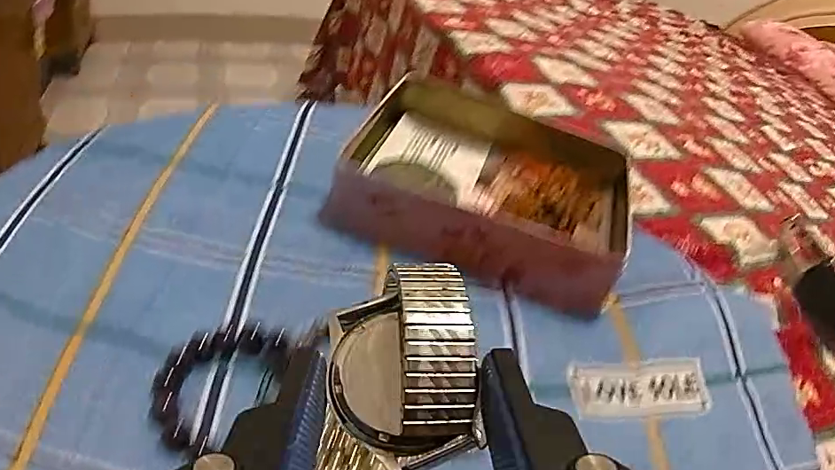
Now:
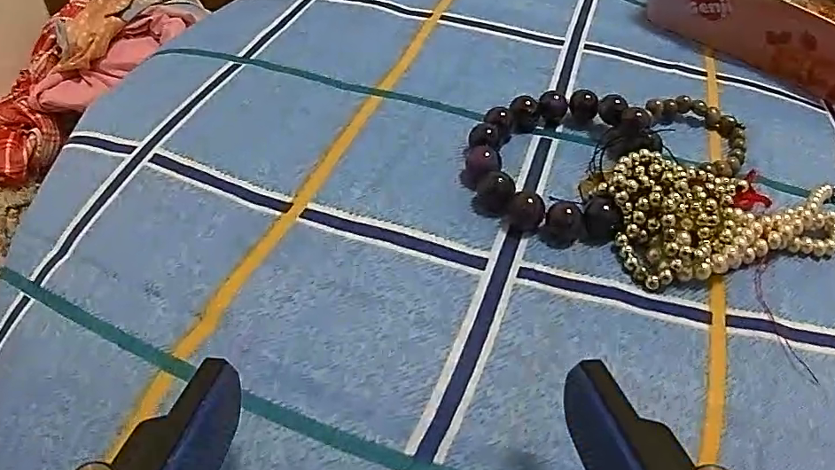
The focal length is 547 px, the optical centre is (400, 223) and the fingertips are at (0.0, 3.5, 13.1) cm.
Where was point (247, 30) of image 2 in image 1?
out of view
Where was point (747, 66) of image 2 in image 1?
[421, 258]
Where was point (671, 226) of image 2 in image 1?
[322, 455]
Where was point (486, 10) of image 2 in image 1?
[179, 219]
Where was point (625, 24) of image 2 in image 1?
[306, 227]
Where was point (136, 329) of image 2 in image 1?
out of view
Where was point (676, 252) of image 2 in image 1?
out of view
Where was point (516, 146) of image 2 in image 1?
[195, 380]
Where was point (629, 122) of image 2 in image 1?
[293, 350]
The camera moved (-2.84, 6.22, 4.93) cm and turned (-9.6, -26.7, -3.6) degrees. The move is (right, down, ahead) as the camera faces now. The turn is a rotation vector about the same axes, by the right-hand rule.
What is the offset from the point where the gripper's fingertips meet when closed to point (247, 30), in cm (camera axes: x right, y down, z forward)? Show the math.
In image 1: out of view, so can't triangulate
Estimated depth ≈ 29.0 cm
Right of the camera ≈ -8.7 cm
Down from the camera ≈ -11.0 cm
From the fingertips = (right, down, depth) − fingertips = (-8.7, -11.0, 29.0) − (0.0, 3.5, 13.1) = (-8.7, -14.5, 15.9) cm
Between the fingers? no
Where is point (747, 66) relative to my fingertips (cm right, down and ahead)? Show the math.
In image 1: (421, 258)
Lens distortion: too large to triangulate
Estimated depth ≈ 25.9 cm
Right of the camera ≈ 20.0 cm
Down from the camera ≈ -9.1 cm
From the fingertips = (right, down, depth) − fingertips = (20.0, -9.1, 25.9) − (0.0, 3.5, 13.1) = (20.0, -12.6, 12.8) cm
Between the fingers? no
